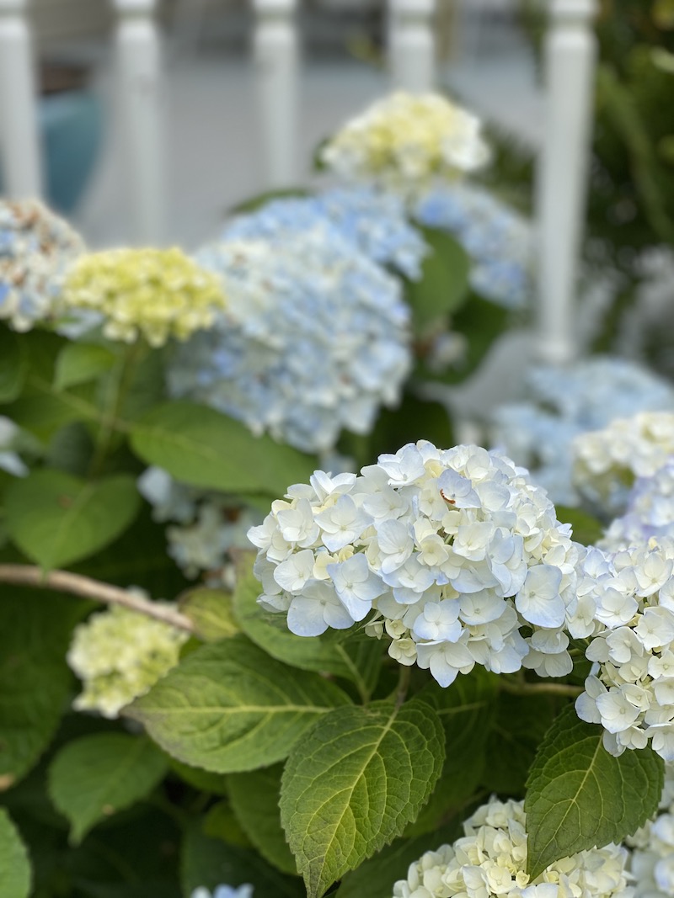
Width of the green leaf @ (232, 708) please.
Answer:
About 2.6 inches.
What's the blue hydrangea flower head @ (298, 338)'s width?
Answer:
About 6.7 inches.
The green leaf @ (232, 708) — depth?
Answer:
About 31.0 inches.
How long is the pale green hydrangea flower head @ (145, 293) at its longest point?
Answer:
About 4.0 inches.
